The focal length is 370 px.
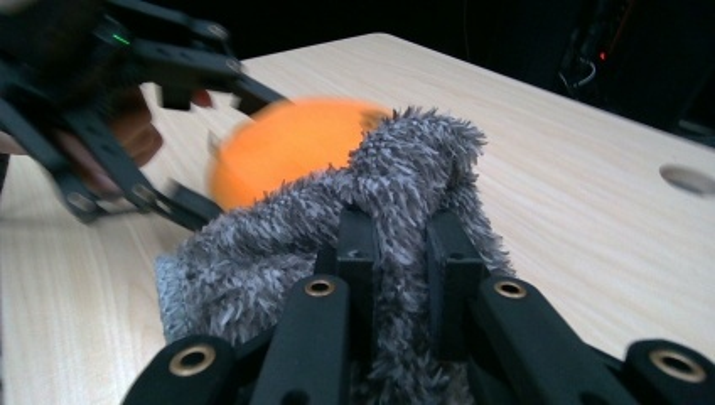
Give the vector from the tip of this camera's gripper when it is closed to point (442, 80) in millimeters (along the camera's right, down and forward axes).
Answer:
(116, -187, 416)

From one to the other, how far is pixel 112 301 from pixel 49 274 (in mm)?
59

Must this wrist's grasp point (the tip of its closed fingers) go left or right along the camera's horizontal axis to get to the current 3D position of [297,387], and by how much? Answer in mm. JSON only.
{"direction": "left", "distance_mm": 17}

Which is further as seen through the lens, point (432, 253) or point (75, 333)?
point (75, 333)

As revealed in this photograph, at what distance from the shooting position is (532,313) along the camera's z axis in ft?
0.209

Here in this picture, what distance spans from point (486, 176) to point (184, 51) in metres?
0.271

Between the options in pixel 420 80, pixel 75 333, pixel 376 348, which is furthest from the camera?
pixel 420 80

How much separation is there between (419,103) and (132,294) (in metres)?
0.371

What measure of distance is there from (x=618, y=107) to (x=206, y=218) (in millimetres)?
1982

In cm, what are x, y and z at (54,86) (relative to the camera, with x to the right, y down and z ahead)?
(-12.7, -4.9, 15.3)

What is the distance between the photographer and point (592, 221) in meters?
0.298

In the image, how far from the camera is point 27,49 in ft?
0.466

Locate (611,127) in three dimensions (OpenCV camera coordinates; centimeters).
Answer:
(29.8, -8.9, 42.4)

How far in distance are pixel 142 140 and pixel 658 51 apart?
188.0 cm

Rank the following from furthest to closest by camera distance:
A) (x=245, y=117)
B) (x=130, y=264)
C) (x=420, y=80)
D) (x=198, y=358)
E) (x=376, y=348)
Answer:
1. (x=420, y=80)
2. (x=245, y=117)
3. (x=130, y=264)
4. (x=376, y=348)
5. (x=198, y=358)

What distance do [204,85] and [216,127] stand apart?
237 millimetres

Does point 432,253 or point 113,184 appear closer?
point 432,253

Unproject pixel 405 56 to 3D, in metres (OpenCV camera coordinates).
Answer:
(0.082, -0.243, 0.603)

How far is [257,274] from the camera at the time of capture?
0.091 meters

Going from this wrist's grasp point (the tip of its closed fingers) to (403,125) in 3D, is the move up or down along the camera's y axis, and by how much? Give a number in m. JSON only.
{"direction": "up", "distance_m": 0.030}

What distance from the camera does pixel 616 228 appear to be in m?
0.293

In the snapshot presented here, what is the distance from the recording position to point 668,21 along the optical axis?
4.505ft

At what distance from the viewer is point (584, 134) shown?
1.351 ft

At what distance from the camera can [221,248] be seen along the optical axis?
9.8cm

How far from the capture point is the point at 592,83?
5.480ft

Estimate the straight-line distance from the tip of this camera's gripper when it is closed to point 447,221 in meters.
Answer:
0.028

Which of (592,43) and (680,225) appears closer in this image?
(680,225)
